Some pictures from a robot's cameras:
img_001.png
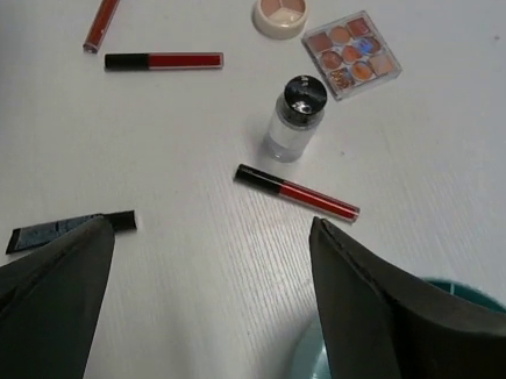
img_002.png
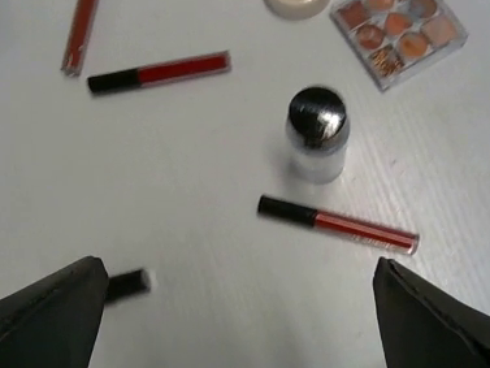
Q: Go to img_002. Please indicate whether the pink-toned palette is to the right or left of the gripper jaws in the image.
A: Right
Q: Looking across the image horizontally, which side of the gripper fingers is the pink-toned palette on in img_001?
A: Right
